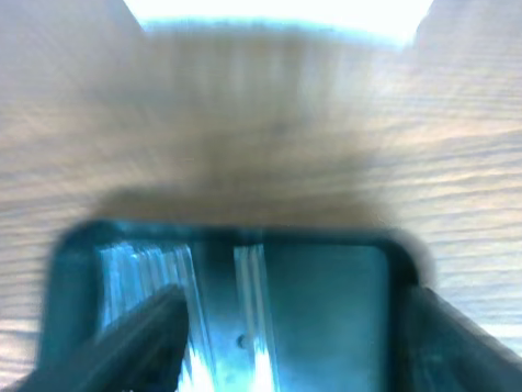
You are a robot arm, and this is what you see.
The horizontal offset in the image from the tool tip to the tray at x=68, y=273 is 12.4 cm left.
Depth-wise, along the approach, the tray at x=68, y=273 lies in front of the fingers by 5.9 cm.
